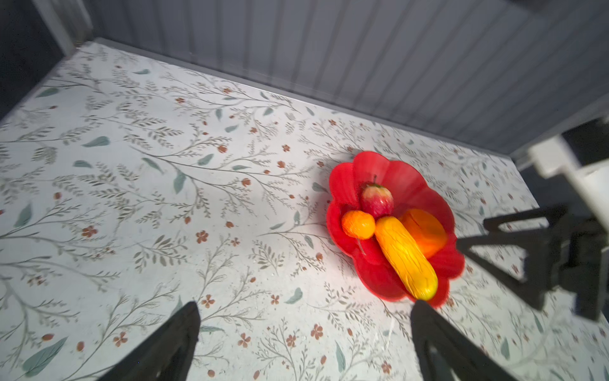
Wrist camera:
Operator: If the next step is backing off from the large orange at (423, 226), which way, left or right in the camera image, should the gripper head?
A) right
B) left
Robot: B
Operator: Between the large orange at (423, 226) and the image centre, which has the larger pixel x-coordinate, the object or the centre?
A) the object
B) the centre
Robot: A
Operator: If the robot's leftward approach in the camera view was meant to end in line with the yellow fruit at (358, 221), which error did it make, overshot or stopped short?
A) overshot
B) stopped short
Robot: A
